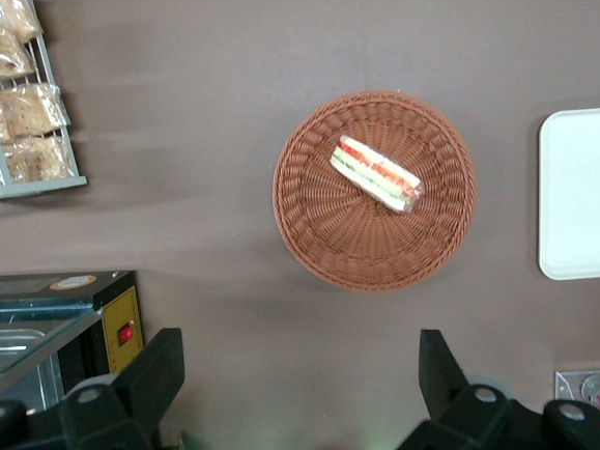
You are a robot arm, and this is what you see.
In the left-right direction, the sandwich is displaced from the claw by 70 mm right.
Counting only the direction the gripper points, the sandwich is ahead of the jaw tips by 375 mm.
